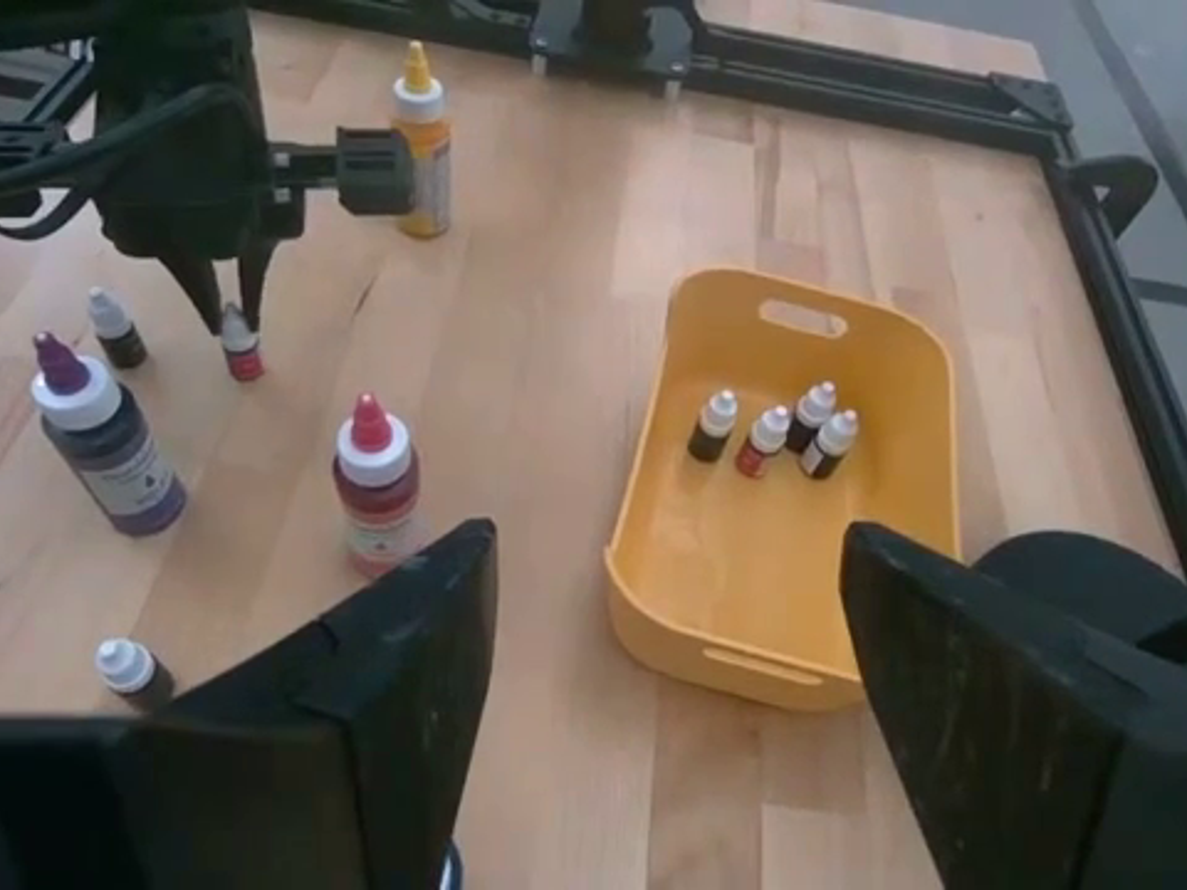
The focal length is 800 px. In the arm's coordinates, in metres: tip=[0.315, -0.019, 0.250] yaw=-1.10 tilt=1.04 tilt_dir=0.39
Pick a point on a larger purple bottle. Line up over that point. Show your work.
Larger purple bottle: pixel (107, 443)
Where the gripper would land: below the picture
Offset right in the picture ≈ -0.180 m
Offset up in the picture ≈ 0.144 m
Picture right, in the arm's axes = (cos(yaw), sin(yaw)) = (cos(-1.10), sin(-1.10)) = (0.454, -0.891)
Picture up, in the arm's axes = (-sin(yaw), cos(yaw)) = (0.891, 0.454)
Move = offset right · picture right + offset up · picture up = -0.180 · (0.454, -0.891) + 0.144 · (0.891, 0.454) = (0.047, 0.226) m
Target = tip + move = (0.315, -0.019) + (0.047, 0.226) = (0.362, 0.207) m
Distance to move = √(0.047² + 0.226²) = 0.231 m
Lined up before moving (within 0.02 m)? 0.231 ≥ 0.02, so no
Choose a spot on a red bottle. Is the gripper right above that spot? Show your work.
Red bottle: pixel (243, 347)
Where the gripper would land: below the picture
Offset right in the picture ≈ -0.161 m
Offset up in the picture ≈ 0.242 m
Picture right, in the arm's axes = (cos(yaw), sin(yaw)) = (cos(-1.10), sin(-1.10)) = (0.454, -0.891)
Picture up, in the arm's axes = (-sin(yaw), cos(yaw)) = (0.891, 0.454)
Move = offset right · picture right + offset up · picture up = -0.161 · (0.454, -0.891) + 0.242 · (0.891, 0.454) = (0.143, 0.253) m
Target = tip + move = (0.315, -0.019) + (0.143, 0.253) = (0.458, 0.234) m
Distance to move = √(0.143² + 0.253²) = 0.291 m
Lined up (within 0.02 m)? 0.291 ≥ 0.02, so no
